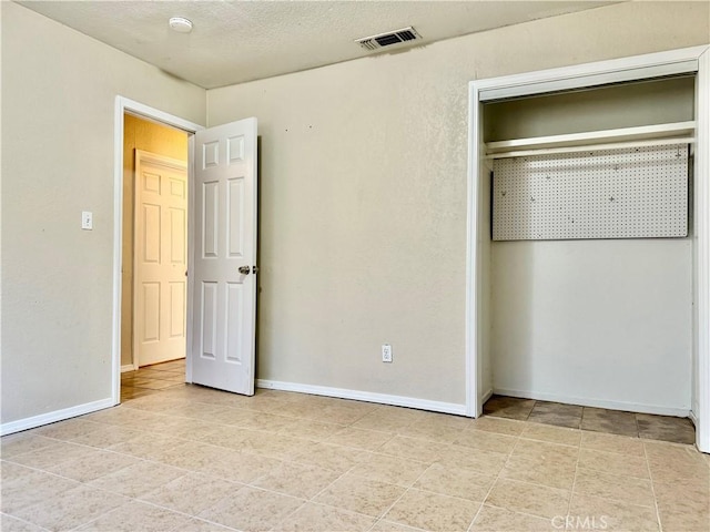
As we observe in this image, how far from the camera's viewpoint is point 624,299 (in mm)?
3332

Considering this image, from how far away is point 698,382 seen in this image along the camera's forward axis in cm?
263

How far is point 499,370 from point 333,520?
229 cm

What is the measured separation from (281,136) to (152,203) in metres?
1.76

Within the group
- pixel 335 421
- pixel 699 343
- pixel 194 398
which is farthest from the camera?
pixel 194 398

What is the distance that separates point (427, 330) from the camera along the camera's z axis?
3213 mm

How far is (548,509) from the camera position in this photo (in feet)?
6.09

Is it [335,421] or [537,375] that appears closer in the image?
[335,421]

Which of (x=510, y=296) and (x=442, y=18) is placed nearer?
(x=442, y=18)

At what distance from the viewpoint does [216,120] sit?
4055mm

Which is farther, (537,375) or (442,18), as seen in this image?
(537,375)

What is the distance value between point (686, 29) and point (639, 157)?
2.87ft

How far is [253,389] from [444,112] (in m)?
2.39

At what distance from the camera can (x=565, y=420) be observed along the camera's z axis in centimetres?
304

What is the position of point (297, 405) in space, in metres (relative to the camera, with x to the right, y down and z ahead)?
(-0.39, 0.96, 3.32)

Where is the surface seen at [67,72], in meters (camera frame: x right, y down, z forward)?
(-1.79, -1.20, 2.98)

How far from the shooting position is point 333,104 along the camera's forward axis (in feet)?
11.7

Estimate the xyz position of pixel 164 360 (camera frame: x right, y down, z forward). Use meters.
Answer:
(-1.93, 0.96, 4.88)

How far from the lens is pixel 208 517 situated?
1.78 m

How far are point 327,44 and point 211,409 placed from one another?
8.40ft

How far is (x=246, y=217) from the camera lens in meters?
3.60

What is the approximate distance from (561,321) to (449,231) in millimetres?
1158

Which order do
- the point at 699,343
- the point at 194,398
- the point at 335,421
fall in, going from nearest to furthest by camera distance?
the point at 699,343 → the point at 335,421 → the point at 194,398
